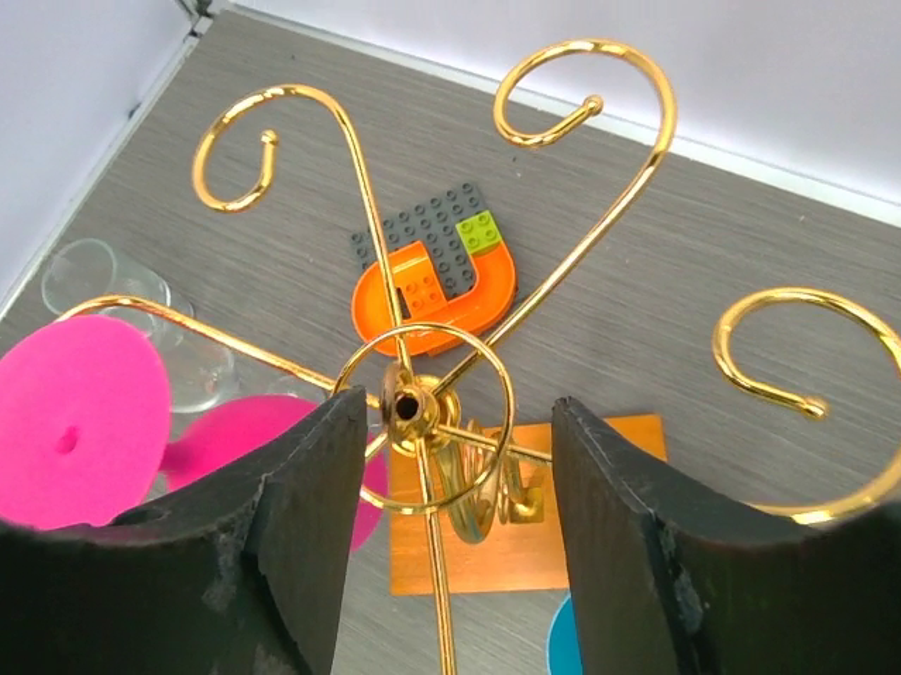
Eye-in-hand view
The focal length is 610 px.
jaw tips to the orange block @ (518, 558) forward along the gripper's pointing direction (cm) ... 7.7
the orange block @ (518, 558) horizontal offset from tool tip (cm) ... right by 4.1
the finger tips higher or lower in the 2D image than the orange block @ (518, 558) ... higher
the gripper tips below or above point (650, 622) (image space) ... above
